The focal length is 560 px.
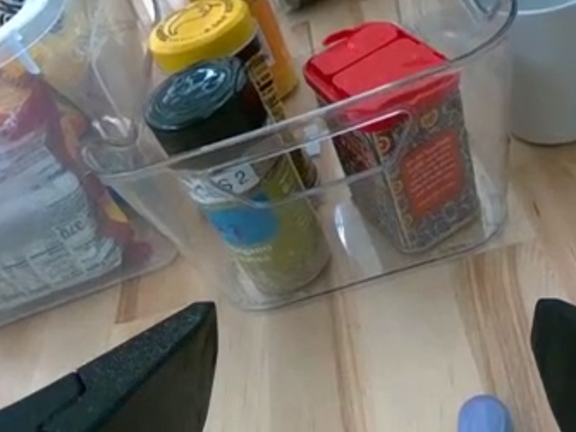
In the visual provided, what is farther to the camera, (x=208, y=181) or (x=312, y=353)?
(x=312, y=353)

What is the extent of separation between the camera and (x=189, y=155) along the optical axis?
19.1cm

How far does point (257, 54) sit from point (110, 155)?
0.080 m

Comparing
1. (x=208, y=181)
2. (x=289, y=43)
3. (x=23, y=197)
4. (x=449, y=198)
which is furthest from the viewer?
(x=289, y=43)

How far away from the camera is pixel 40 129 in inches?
9.75

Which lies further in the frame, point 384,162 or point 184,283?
point 184,283

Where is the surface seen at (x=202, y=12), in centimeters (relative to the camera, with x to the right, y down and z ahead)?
(-3.8, -9.1, 25.5)

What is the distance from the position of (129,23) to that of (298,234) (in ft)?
0.691

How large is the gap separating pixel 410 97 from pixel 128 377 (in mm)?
141

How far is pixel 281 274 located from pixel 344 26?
0.239 metres

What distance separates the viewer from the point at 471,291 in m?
0.234

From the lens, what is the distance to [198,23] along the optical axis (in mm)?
250

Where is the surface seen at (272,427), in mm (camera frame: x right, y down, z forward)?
(-6, 87, 227)

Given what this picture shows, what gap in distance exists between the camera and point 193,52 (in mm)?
241

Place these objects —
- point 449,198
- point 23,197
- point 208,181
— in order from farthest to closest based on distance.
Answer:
1. point 23,197
2. point 449,198
3. point 208,181

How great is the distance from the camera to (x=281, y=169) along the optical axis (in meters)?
0.209

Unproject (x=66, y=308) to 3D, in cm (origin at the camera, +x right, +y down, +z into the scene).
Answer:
(-12.4, 5.2, 31.9)

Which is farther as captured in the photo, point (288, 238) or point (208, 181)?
point (288, 238)

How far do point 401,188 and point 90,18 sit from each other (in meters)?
0.179

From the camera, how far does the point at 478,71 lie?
18.5 centimetres

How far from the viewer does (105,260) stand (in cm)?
30.5

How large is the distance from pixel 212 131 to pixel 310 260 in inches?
2.84

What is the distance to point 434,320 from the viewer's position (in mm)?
232
